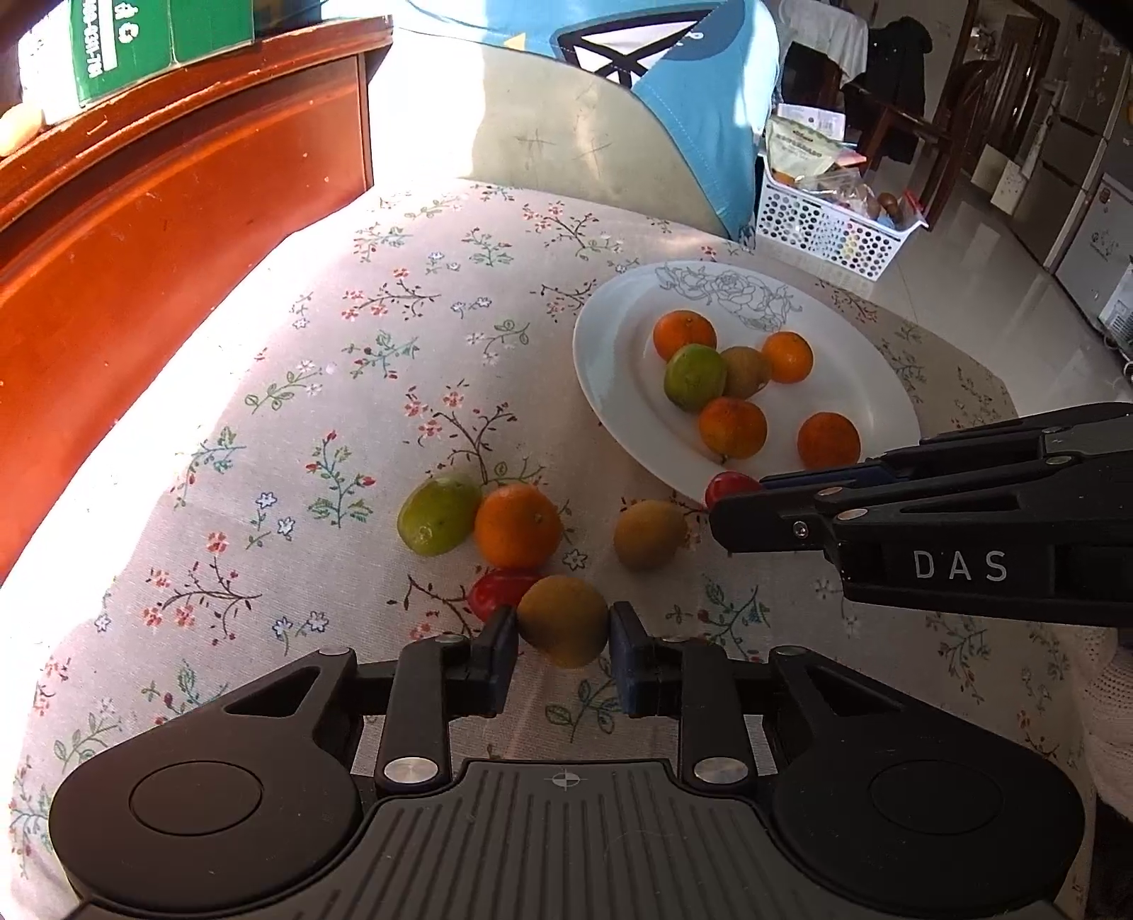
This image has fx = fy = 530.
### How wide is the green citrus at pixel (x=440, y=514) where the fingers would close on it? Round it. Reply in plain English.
Maybe 3 cm.

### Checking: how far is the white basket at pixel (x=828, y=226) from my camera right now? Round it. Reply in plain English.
Close to 101 cm.

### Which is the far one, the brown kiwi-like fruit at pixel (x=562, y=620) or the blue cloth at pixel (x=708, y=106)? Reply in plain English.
The blue cloth is more distant.

